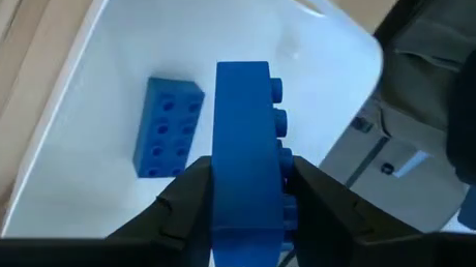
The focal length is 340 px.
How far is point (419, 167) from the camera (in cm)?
218.4
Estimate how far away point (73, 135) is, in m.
0.211
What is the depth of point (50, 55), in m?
0.184
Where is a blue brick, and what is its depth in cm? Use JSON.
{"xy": [242, 134], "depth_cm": 10.0}
